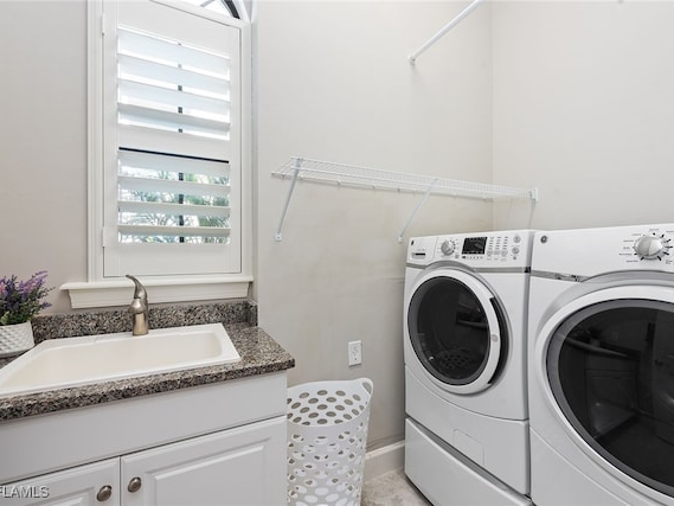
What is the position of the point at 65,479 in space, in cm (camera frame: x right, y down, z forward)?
(-67, 56, 82)

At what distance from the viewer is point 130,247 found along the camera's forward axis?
1.38 metres

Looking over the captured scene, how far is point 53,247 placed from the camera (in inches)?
50.7

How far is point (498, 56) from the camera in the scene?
214 cm

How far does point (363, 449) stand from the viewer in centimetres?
134

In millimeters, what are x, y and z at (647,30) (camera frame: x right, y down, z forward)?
(1399, -1002, 1399)

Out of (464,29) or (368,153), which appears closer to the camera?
(368,153)

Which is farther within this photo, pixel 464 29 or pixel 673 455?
pixel 464 29

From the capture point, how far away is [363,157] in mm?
1715

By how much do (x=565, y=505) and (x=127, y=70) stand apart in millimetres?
2276

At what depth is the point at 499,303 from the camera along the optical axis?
1.15 metres

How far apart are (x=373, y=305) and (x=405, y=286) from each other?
22cm

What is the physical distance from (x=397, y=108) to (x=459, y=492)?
188 cm

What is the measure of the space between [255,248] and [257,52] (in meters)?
0.91

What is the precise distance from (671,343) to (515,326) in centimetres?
39

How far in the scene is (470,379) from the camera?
4.06 ft

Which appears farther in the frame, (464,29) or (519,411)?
(464,29)

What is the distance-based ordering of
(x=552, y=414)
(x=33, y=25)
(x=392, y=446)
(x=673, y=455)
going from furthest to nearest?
1. (x=392, y=446)
2. (x=33, y=25)
3. (x=552, y=414)
4. (x=673, y=455)

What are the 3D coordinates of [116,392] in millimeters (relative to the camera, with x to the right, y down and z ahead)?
(-560, 356, 834)

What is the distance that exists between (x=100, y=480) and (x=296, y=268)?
37.9 inches

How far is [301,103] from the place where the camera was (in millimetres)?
1563

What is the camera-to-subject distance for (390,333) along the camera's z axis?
69.4 inches

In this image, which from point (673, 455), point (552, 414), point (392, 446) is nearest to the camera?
point (673, 455)
